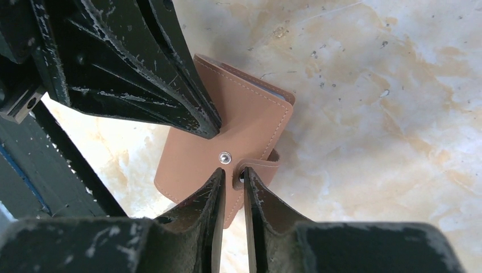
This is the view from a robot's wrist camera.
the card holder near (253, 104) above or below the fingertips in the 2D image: above
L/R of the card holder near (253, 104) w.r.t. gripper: right
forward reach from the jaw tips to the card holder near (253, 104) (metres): 0.03
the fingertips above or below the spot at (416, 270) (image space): above
